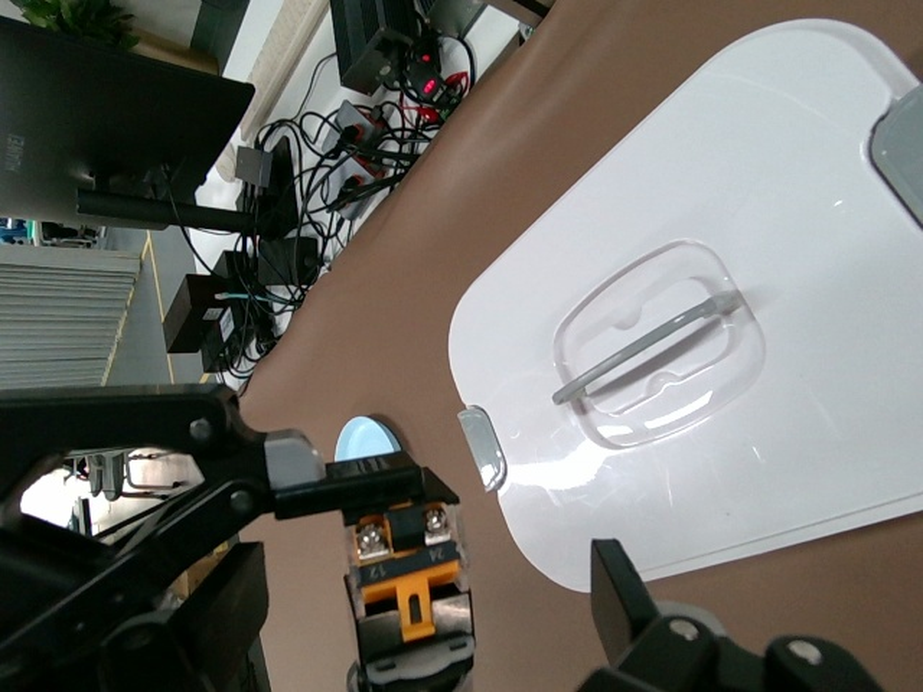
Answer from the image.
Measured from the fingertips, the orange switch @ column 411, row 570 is 1.3 in away.
